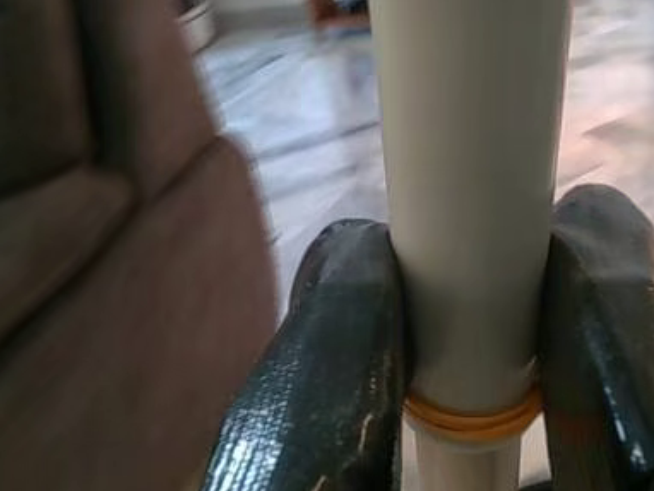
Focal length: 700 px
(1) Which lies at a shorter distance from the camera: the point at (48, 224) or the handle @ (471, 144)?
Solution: The handle @ (471, 144)
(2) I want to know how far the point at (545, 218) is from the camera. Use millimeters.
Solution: 81 millimeters
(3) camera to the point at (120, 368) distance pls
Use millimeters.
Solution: 830 millimeters
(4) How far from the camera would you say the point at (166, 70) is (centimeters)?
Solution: 88.4 centimeters
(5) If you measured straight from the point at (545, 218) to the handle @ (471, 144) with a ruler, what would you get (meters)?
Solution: 0.017 meters
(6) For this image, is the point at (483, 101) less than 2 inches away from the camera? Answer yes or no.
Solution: No
